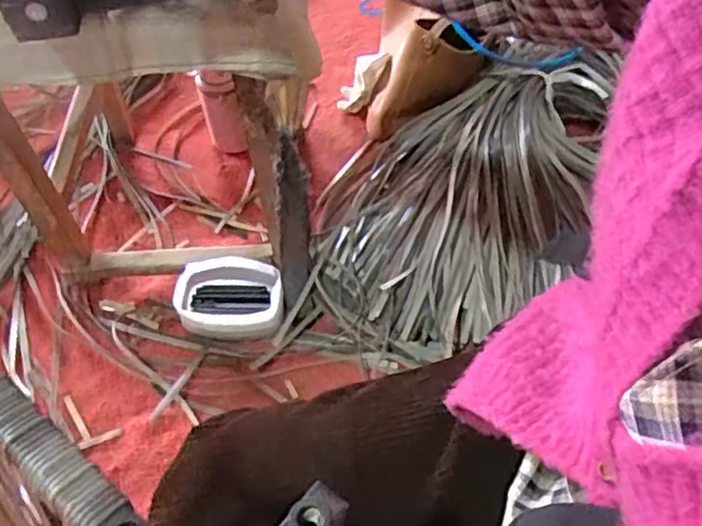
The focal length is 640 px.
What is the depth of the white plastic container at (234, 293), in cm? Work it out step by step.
Opposite edges: (172, 298), (283, 298)
Physical span ≈ 15.7 cm
Span in the image = 283 − 172 = 111 px
Distance = focal length × physical span / span in the image = 640 × 15.7 / 111 = 90.5 cm
